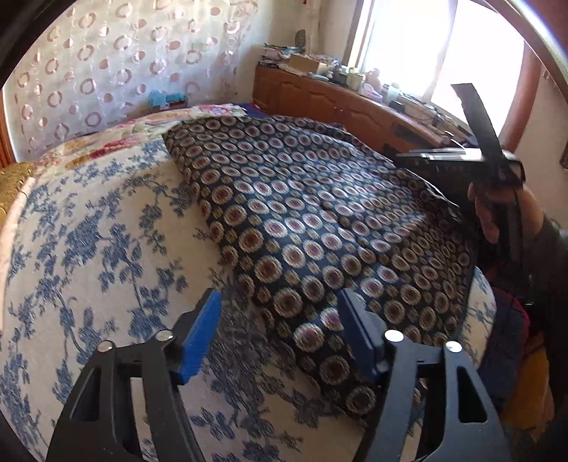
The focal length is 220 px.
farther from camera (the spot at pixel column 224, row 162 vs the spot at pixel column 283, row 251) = spot at pixel column 224, row 162
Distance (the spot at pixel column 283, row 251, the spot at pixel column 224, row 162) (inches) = 3.9
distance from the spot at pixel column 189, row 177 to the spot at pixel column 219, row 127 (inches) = 2.9
